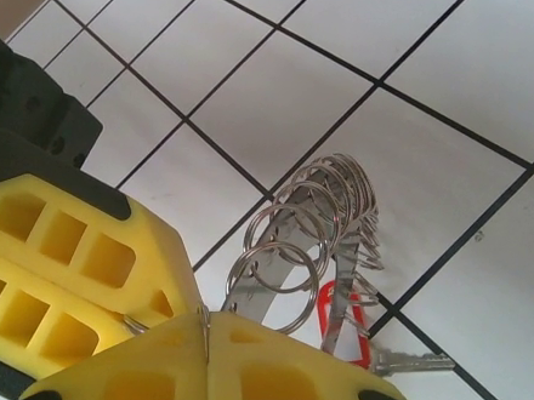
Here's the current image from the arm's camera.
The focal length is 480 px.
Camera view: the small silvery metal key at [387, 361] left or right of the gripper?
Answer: right
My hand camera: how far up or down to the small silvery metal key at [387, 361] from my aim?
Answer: down: 0.116 metres
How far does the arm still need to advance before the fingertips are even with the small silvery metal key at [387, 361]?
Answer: 0.095 metres
